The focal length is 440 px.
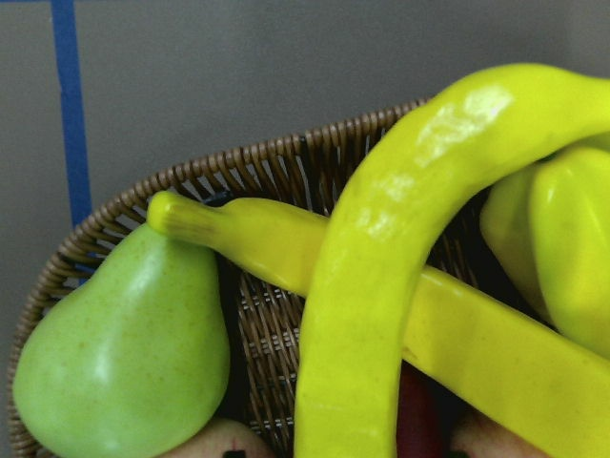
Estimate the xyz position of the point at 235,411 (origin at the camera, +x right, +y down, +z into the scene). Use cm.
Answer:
(-3.4, 9.0, 21.5)

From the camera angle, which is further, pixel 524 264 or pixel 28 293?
pixel 28 293

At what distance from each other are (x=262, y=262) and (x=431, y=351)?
0.214 feet

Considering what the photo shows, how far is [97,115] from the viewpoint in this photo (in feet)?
0.658

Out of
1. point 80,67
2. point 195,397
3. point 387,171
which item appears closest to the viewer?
point 387,171

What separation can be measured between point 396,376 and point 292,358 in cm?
8.4

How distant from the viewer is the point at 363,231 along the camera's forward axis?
130mm

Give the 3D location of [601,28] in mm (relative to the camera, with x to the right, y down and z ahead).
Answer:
(135, -91, 199)

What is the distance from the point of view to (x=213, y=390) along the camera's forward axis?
0.531 feet

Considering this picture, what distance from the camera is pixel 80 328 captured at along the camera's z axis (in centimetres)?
14.4

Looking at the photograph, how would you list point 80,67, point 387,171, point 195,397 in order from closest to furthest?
point 387,171
point 195,397
point 80,67

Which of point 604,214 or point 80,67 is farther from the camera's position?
point 80,67

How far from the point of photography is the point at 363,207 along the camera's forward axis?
131 millimetres

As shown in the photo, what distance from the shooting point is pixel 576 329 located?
145 millimetres

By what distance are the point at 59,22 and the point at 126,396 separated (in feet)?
0.531

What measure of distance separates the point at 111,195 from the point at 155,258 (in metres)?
0.073

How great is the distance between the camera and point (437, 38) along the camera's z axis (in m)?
0.198

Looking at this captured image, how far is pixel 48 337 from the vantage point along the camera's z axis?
0.481 feet

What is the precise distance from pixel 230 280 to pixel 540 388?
13.0cm

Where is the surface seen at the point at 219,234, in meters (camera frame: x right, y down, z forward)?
(-0.029, 0.002, 0.148)

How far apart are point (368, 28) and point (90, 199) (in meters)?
0.151

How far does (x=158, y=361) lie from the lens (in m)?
0.147
